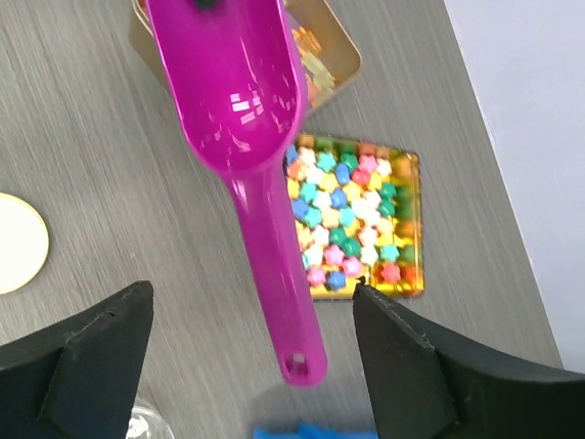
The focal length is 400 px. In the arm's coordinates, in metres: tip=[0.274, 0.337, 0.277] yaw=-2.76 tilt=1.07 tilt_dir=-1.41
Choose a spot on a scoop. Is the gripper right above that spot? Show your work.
Scoop: at (237, 91)
Spot straight below the gripper: (157, 301)
Error right in the picture ≈ 0.000 m
Error up in the picture ≈ 0.091 m
Picture right, in the arm's axes = (cos(yaw), sin(yaw)) = (cos(-2.76), sin(-2.76)) = (-0.928, -0.372)
Picture up, in the arm's axes = (-sin(yaw), cos(yaw)) = (0.372, -0.928)
Move = error right · picture right + error up · picture up = 0.000 · (-0.928, -0.372) + 0.091 · (0.372, -0.928) = (0.034, -0.084) m
Goal = tip + move = (0.274, 0.337) + (0.034, -0.084) = (0.308, 0.253) m
Length of the move = √(0.034² + (-0.084)²) = 0.091 m
Lined up (within 0.02 m)? 0.091 ≥ 0.02, so no
